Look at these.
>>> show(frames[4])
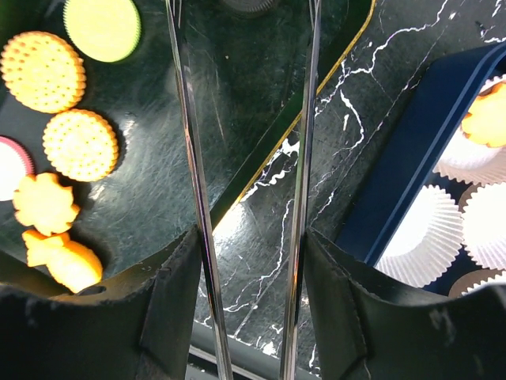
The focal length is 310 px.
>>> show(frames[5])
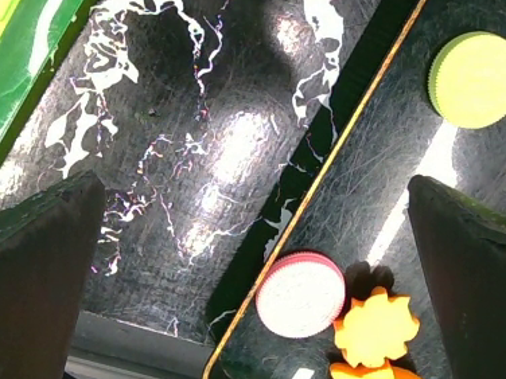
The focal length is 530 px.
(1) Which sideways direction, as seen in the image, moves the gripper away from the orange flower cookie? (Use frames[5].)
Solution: left
